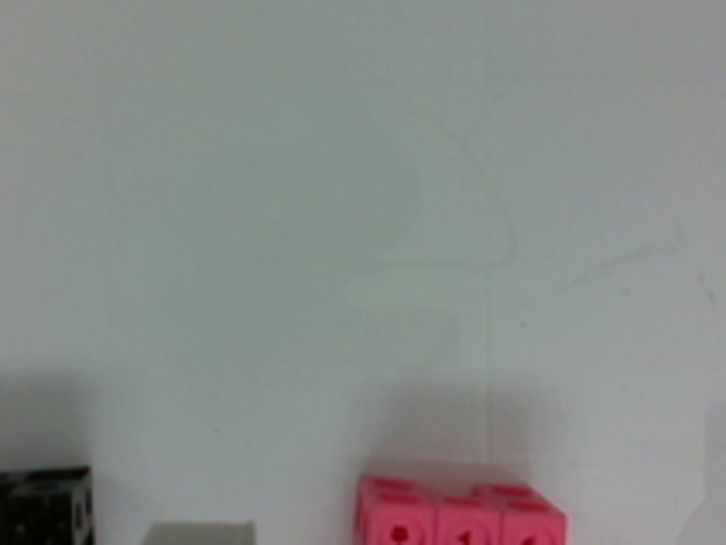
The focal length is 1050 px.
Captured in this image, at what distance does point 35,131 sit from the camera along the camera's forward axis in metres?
0.337

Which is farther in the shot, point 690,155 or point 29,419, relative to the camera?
point 690,155

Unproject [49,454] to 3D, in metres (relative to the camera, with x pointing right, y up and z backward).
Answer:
(-0.102, -0.059, -0.338)

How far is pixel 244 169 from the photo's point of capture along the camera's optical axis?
1.129 ft

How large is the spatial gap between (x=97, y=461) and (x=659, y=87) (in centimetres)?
22.4

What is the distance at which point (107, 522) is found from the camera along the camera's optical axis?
340mm

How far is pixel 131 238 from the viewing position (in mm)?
340

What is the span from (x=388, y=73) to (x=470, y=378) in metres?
0.105

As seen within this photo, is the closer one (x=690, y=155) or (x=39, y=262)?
(x=39, y=262)

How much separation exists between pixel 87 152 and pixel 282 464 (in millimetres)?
121

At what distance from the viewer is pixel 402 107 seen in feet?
1.147

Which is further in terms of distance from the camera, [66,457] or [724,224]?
[724,224]

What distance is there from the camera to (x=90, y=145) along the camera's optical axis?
1.112 ft

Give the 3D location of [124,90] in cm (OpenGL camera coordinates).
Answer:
(-7.8, 5.9, -34.0)

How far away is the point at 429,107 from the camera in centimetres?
35.1

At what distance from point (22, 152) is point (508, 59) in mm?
163

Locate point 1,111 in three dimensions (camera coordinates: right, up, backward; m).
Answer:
(-0.117, 0.052, -0.336)

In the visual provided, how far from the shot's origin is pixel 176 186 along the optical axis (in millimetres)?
342

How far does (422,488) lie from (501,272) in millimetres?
76

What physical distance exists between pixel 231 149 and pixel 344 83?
0.141 ft

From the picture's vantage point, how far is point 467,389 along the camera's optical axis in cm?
35.3
